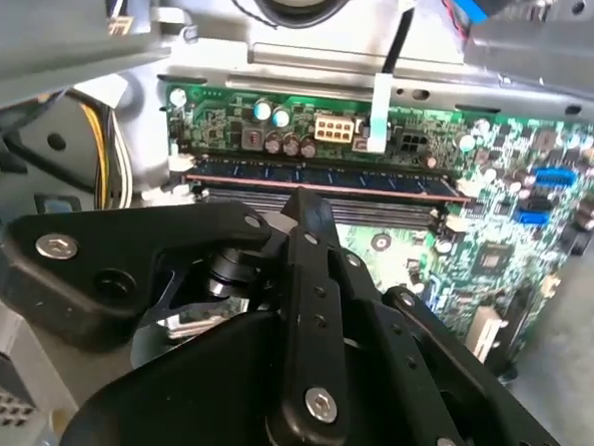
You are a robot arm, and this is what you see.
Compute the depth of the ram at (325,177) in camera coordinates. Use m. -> 0.192m
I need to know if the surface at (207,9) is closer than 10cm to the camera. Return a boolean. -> false
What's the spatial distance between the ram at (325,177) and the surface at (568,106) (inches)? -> 5.5in
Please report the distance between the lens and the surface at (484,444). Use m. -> 0.082m
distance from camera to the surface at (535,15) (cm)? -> 14.3cm
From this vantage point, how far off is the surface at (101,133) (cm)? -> 20.8cm
